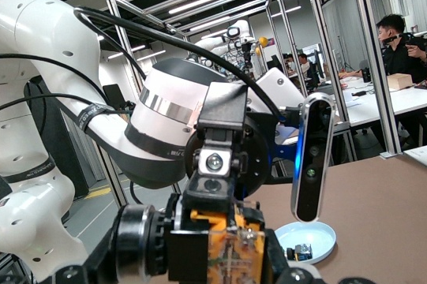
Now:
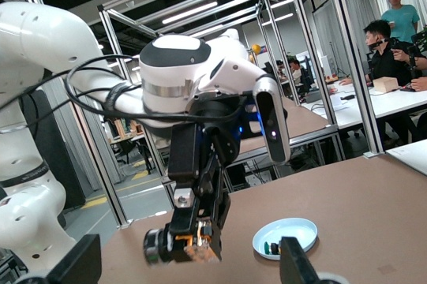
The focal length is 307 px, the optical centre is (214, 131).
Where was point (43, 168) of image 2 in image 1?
[49, 165]
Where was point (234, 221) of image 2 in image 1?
hidden
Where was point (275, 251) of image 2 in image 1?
[291, 256]
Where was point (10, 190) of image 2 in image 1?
[15, 185]
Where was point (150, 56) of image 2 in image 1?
moved
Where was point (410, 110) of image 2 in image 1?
[426, 108]
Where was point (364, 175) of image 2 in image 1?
[382, 177]
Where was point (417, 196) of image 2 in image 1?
out of view
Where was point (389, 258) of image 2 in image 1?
[417, 270]
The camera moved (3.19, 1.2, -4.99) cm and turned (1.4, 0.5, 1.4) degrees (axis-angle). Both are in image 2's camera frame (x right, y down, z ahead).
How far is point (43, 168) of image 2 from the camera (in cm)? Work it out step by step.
Same point in image 1: (49, 165)
Lens distortion: small
With the camera's turn undone = (49, 165) rotated by (-1.4, -0.5, -1.4) degrees = (46, 177)
Disparity in y = 177 - 168 = 9 px, too small to triangulate
Estimated depth ≈ 69.4 cm
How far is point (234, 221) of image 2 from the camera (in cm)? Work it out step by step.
Same point in image 1: hidden, so can't triangulate
Estimated depth ≈ 108.4 cm
